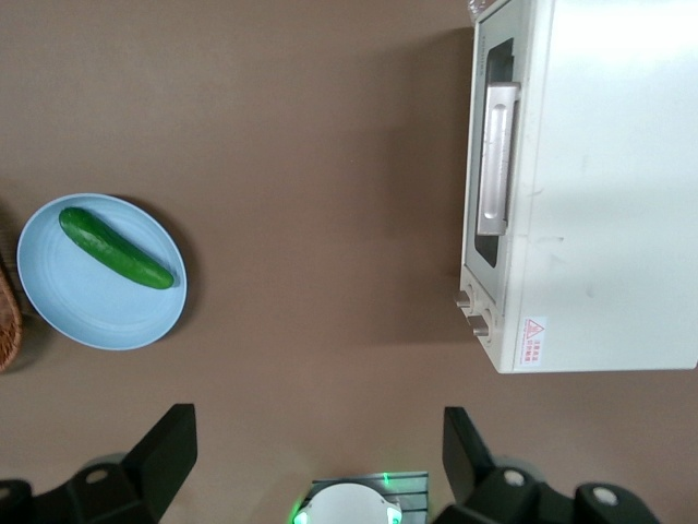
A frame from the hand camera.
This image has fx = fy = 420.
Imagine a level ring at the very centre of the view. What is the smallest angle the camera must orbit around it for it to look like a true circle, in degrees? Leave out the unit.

19

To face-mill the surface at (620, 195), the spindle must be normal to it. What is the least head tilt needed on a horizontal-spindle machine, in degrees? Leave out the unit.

89

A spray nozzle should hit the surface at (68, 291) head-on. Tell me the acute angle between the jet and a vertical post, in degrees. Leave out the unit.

13

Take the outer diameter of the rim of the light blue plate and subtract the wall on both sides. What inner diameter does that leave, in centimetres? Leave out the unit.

20.9

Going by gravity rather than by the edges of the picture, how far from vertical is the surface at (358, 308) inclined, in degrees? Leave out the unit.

90

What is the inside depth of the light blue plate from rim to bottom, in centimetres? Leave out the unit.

2.0

